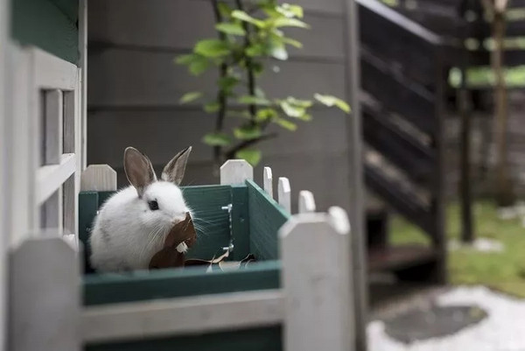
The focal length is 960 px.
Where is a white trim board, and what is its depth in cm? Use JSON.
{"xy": [183, 316], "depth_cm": 132.9}
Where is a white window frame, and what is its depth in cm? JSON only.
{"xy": [58, 138], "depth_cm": 160.3}
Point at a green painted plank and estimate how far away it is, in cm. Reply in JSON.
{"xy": [178, 284], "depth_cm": 134.5}
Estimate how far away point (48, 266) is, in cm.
127.4
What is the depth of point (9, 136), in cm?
127.4
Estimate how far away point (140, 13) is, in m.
2.33
